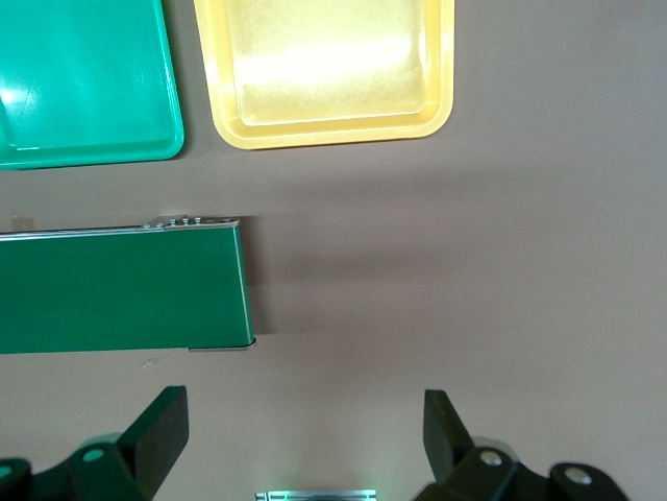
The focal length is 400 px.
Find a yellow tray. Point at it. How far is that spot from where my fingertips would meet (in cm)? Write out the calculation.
Where the fingertips would meet: at (309, 399), depth ≈ 16.4 cm
Yellow tray: at (304, 72), depth ≈ 45.4 cm
Ahead = object depth - fingertip depth = 45.4 - 16.4 = 29.0 cm
Right of the fingertips ≈ -2.5 cm
Down from the fingertips ≈ -26.3 cm
Total distance = √(ahead² + right² + down²) = √(29.0² + (-2.5)² + (-26.3)²) = 39.2 cm
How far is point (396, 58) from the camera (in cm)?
44.7
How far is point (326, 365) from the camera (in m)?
0.578
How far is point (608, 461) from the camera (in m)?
0.616
